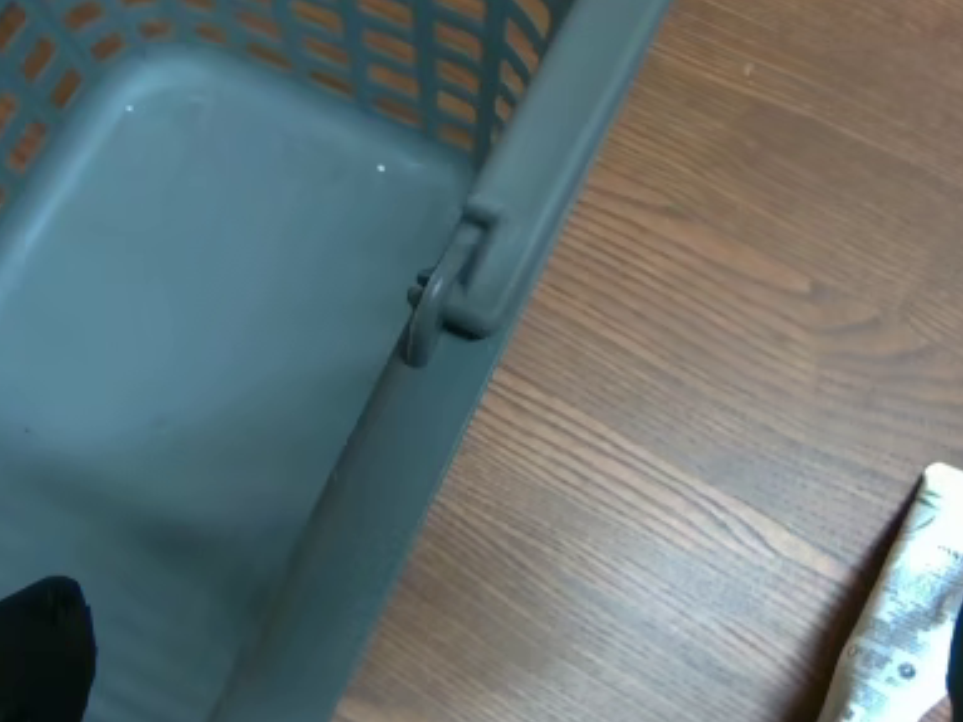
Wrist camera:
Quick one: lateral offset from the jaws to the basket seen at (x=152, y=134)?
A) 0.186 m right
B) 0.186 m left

B) 0.186 m left

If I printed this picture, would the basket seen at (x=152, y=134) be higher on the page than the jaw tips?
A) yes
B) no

A) yes

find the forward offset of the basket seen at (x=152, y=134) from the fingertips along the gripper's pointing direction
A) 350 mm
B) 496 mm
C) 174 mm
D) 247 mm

A) 350 mm

